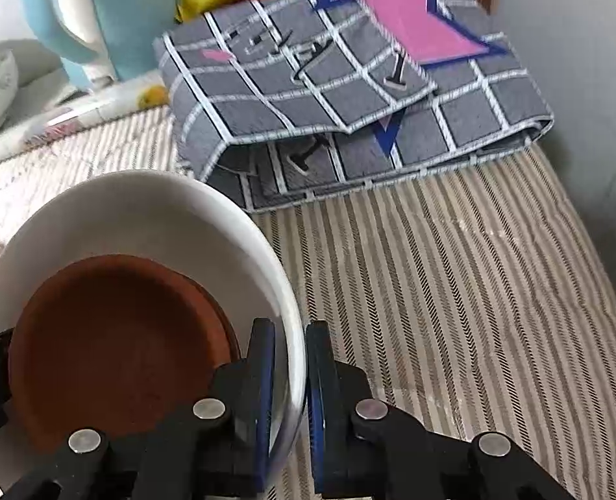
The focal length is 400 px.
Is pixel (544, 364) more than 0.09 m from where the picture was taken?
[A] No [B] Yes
[B] Yes
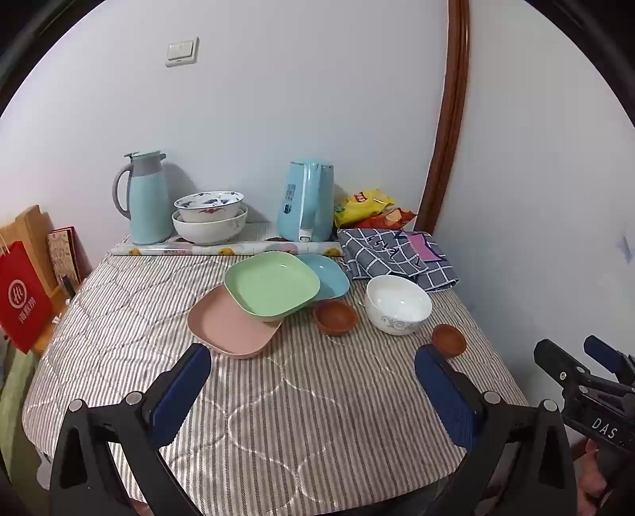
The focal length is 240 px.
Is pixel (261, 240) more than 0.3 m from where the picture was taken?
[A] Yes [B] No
[A] Yes
